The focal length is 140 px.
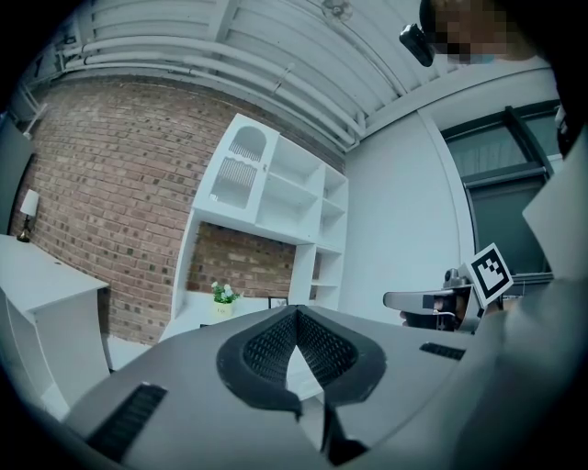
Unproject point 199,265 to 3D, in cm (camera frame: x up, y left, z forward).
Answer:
(-18.9, 59.3, 76.7)

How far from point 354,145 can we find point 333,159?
0.987 ft

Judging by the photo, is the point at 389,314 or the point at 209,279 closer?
the point at 209,279

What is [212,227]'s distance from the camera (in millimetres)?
832

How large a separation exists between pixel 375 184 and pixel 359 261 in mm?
787

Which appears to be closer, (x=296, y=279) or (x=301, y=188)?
(x=301, y=188)

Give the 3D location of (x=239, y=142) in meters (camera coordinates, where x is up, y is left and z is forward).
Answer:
(0.531, 0.309, 0.670)

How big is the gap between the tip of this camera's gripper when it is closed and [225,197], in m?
0.656

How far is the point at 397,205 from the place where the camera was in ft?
3.348

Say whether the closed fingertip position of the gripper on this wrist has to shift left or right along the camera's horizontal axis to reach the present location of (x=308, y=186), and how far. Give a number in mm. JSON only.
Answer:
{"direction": "right", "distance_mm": 110}

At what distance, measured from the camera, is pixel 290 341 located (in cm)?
9.3

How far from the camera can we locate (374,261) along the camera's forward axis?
3.606 ft

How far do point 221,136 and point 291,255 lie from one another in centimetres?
113.4

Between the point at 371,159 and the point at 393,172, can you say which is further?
the point at 371,159

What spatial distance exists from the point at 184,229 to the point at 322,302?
1.120 metres

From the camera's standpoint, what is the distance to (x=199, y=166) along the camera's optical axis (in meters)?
0.803

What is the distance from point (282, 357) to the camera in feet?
0.263

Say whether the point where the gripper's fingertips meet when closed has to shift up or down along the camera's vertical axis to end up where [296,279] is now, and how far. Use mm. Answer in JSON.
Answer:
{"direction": "down", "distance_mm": 256}

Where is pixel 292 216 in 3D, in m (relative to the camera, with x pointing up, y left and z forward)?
(0.156, 0.009, 1.081)

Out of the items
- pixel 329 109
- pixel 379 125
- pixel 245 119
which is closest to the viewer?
pixel 245 119

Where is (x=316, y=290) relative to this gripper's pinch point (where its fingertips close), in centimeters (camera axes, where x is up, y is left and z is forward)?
(-41.8, -18.7, 102.3)

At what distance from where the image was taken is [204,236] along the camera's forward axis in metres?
0.800

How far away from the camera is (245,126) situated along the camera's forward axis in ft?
2.196

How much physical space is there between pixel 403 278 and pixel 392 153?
1.198 meters

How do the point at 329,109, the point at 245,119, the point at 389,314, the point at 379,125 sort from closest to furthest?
1. the point at 245,119
2. the point at 389,314
3. the point at 329,109
4. the point at 379,125

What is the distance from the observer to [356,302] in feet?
3.709

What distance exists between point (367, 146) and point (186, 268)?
6.831 feet
